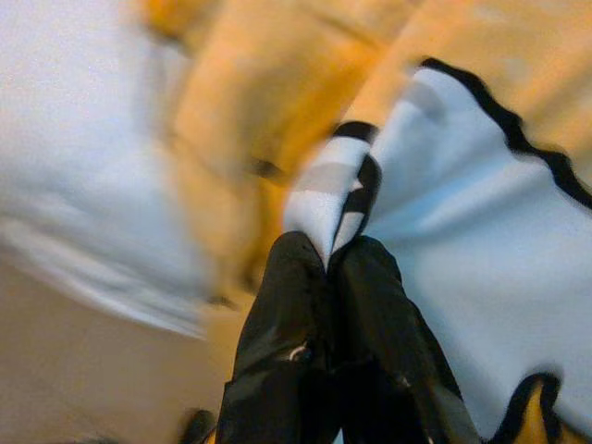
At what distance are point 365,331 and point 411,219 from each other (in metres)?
0.050

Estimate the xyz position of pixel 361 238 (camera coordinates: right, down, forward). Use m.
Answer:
(0.015, 0.004, 0.083)

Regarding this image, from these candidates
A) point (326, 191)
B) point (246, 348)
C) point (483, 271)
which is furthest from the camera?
point (483, 271)

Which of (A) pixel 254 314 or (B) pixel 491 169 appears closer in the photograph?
(A) pixel 254 314

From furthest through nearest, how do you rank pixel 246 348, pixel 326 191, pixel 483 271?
pixel 483 271 → pixel 326 191 → pixel 246 348

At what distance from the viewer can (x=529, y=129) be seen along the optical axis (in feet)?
0.338

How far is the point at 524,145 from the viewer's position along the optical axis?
0.339ft

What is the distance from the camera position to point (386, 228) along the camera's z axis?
10.4cm

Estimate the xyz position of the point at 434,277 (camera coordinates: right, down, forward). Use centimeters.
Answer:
(4.1, 1.7, 10.8)

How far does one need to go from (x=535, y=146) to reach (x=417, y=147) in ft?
0.115

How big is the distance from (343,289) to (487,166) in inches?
2.40

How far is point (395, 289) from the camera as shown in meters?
0.071

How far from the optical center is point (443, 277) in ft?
0.356

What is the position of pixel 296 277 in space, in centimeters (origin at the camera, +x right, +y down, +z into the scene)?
(0.1, 1.1, 7.2)

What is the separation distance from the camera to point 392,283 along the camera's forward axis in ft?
0.237

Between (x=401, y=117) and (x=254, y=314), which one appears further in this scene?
(x=401, y=117)

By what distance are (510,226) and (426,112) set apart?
41mm

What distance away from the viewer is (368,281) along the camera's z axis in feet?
0.235

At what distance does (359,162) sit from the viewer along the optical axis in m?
0.089

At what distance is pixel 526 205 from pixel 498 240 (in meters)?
0.013

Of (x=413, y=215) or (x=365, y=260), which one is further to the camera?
(x=413, y=215)

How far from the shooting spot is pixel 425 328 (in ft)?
0.220

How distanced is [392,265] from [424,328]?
0.016 m
